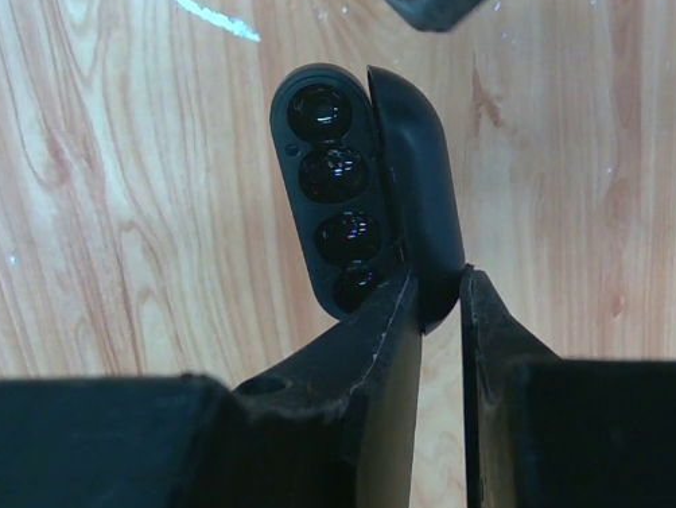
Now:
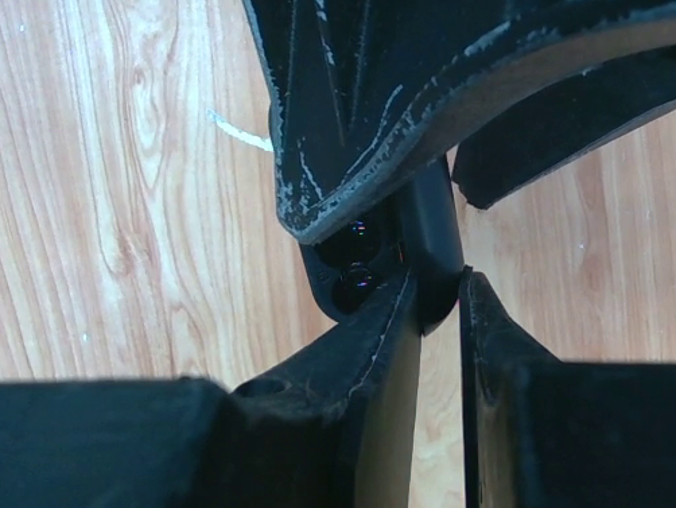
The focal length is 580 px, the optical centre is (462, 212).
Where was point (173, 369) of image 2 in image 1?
[125, 299]
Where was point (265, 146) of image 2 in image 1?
[235, 28]
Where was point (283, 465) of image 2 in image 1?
on the gripper
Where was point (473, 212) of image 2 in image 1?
[487, 126]
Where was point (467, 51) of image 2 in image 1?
moved
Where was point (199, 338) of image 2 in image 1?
[157, 264]
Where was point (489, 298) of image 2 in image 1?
on the gripper
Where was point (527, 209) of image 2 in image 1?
[551, 124]
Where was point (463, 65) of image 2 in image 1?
moved
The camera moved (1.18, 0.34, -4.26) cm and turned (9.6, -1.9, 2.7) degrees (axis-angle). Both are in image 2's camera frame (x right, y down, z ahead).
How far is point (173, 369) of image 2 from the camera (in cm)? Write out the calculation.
In image 1: (125, 299)
Lens distortion: small
Without the rotation = (125, 299) rotated by (-9.6, 1.9, -2.7) degrees = (144, 415)
Shift in y = 415 - 369 = 46 px
Pixels from centre = 415 - 212 = 203 px
Depth = (focal length * move down - pixels from centre * move ahead) / shift = (580 * 0.34 - 203 * (-4.26)) / 46 = (197.2 - (-864.78)) / 46 = 1061.98 / 46 = 23.1 cm
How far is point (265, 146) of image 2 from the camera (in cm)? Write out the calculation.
In image 1: (235, 28)
Lens distortion: small
Without the rotation = (235, 28) rotated by (-9.6, 1.9, -2.7) degrees = (259, 142)
Shift in x = 259 - 265 = -6 px, too small to triangulate
Depth by eye ~ 23.9 cm
